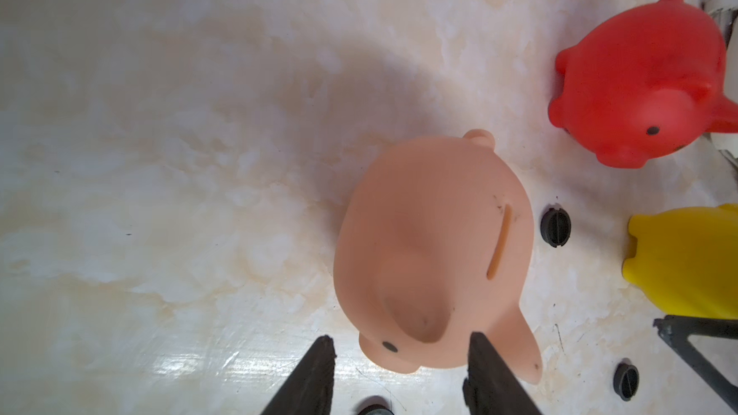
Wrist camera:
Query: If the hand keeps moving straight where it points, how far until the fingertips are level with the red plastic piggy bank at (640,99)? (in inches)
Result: Still 5.6 in.
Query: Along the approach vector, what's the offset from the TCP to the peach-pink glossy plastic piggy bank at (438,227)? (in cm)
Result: Something like 3.4 cm.
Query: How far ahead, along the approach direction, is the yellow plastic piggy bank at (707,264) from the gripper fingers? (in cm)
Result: Around 13.8 cm forward.
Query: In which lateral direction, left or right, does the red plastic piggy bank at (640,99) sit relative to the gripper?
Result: right
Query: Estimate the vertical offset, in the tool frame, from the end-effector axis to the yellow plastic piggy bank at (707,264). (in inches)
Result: You'd move 3.3 in down.
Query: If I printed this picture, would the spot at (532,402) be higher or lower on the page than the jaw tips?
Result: In the picture, the spot at (532,402) appears lower than the jaw tips.
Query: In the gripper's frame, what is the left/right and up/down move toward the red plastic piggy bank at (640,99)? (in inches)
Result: The gripper should go 6.7 in right and 2.1 in up.
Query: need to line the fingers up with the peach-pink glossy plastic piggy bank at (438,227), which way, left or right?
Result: The answer is right.
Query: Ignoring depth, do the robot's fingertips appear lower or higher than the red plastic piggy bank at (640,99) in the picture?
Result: The robot's fingertips are lower in the picture.
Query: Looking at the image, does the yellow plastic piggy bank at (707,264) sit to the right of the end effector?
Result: yes
